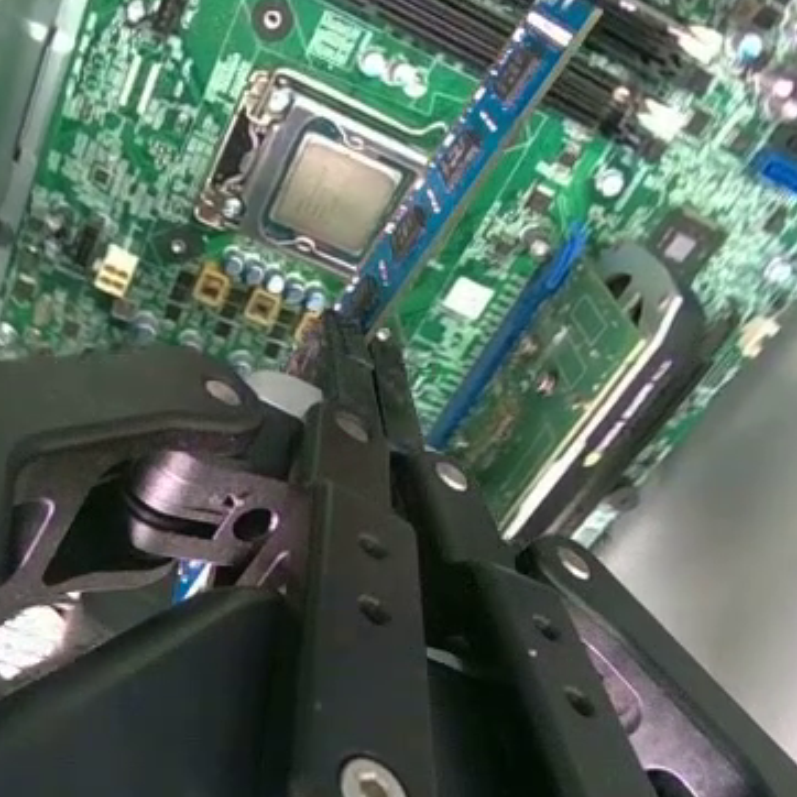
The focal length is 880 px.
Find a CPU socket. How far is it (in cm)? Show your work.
Pixel: (309, 179)
Endpoints: (283, 247), (347, 98)
Span in the image = √((347 - 283)² + (247 - 98)²) = 162 px
True span ≈ 4.9 cm
Depth = focal length · true span / span in the image = 880 · 4.9 / 162 = 26.6 cm
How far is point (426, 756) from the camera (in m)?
0.071
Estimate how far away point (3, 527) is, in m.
0.078
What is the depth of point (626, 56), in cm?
24.5
